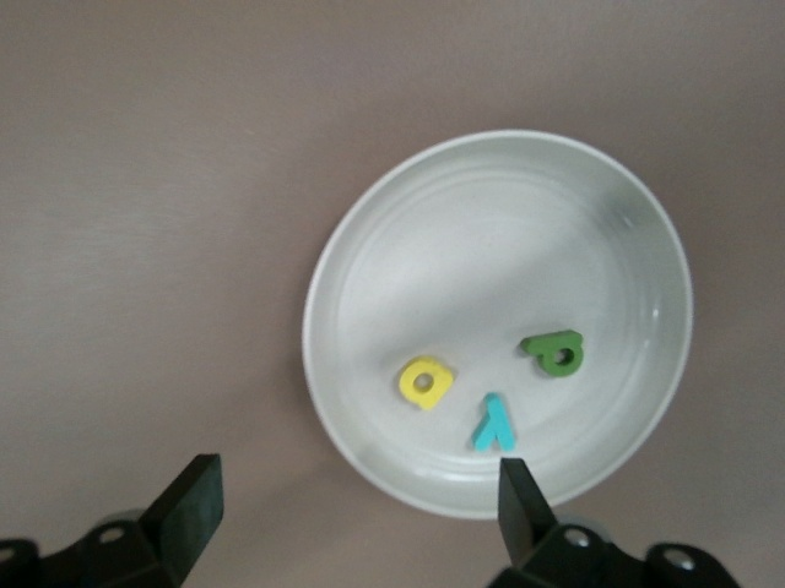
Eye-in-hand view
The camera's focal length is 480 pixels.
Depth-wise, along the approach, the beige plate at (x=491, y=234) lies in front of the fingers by 91 millimetres.
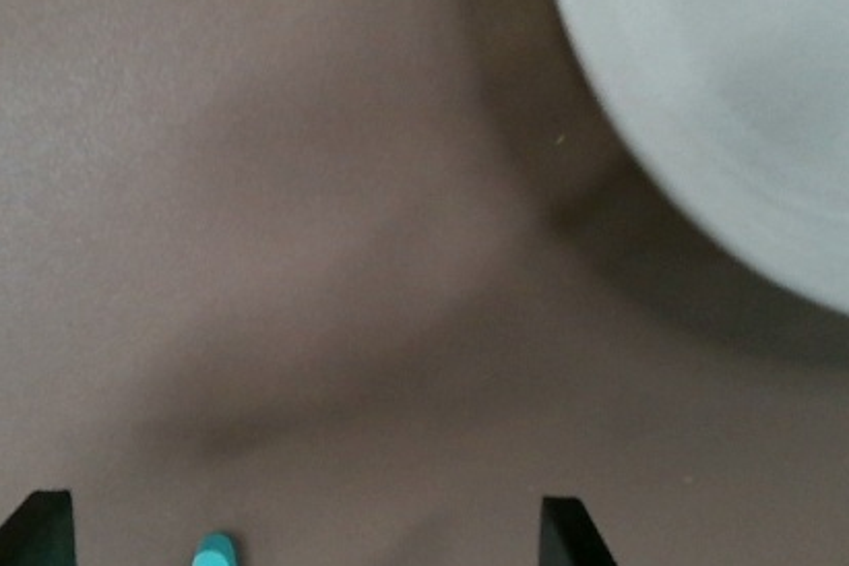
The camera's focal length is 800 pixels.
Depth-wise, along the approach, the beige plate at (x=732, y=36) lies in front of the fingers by 21 millimetres.
